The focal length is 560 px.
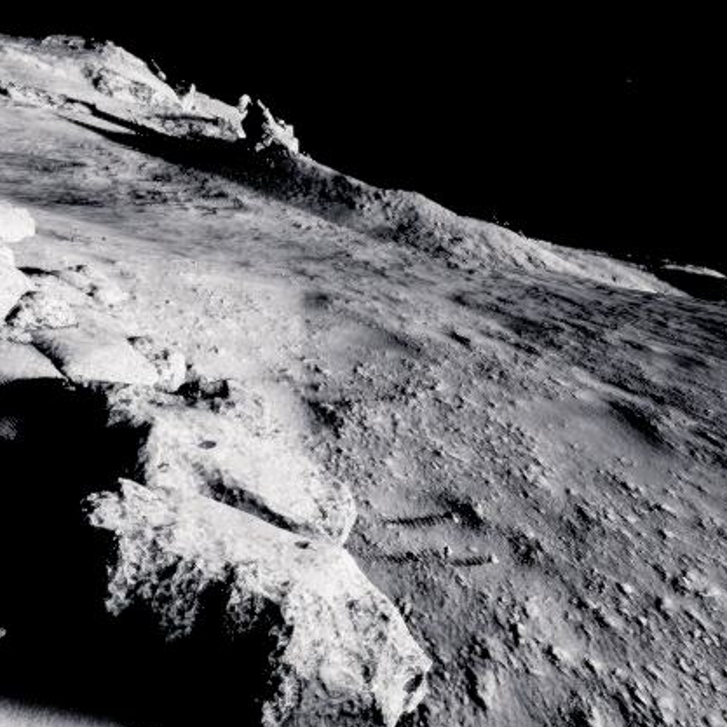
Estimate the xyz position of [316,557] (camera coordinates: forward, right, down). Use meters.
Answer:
(2.19, -0.17, 0.72)

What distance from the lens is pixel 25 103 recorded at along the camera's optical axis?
31950mm

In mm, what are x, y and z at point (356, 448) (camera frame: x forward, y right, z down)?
(3861, -40, 565)

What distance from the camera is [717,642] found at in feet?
8.94

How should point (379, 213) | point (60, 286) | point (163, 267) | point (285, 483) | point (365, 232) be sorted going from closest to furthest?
point (285, 483) → point (60, 286) → point (163, 267) → point (365, 232) → point (379, 213)

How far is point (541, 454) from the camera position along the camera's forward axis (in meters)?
4.28

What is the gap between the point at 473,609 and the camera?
2.66 meters

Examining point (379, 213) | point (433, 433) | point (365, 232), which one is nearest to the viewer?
point (433, 433)

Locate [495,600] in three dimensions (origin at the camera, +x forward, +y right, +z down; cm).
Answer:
(274, 64, 112)

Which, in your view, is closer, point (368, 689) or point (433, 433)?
point (368, 689)

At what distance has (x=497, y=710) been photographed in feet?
7.21

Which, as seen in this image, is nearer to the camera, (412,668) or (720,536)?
(412,668)

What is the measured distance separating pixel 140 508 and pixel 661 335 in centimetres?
1104

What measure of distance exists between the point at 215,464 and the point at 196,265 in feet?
17.6

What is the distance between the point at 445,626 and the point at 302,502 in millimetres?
825

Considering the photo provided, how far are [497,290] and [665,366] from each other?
633cm

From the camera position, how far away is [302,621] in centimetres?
186

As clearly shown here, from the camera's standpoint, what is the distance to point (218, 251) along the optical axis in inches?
407

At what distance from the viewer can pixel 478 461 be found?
4.00 meters

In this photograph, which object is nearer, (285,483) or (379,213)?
(285,483)

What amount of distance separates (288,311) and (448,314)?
10.5 feet

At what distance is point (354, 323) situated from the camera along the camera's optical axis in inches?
263

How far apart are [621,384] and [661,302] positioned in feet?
41.1
